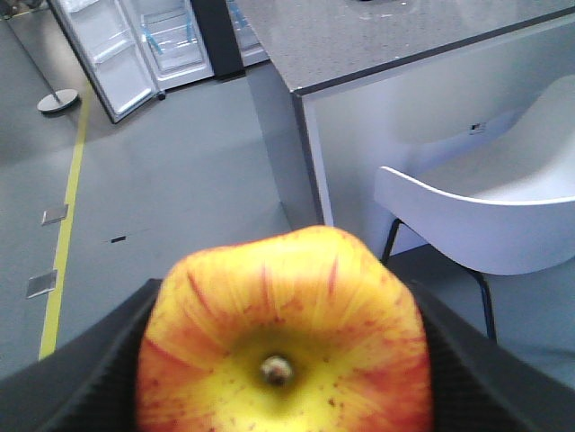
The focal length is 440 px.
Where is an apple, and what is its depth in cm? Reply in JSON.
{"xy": [282, 333], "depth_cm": 8.9}
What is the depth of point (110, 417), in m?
0.078
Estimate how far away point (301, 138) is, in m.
0.842
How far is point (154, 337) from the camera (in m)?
0.090
